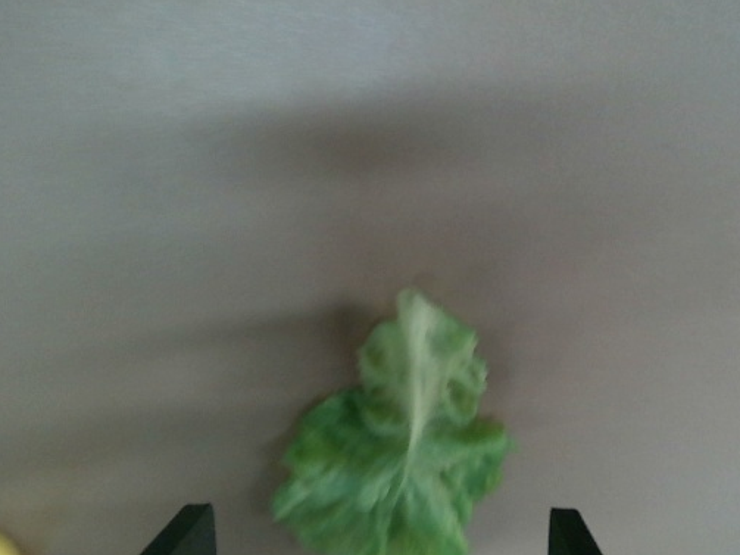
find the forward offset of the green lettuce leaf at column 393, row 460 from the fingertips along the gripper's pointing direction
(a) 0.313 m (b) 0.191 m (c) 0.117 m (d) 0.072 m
c
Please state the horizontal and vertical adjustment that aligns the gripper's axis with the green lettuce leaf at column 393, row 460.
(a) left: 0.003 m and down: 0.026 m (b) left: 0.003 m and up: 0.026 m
a
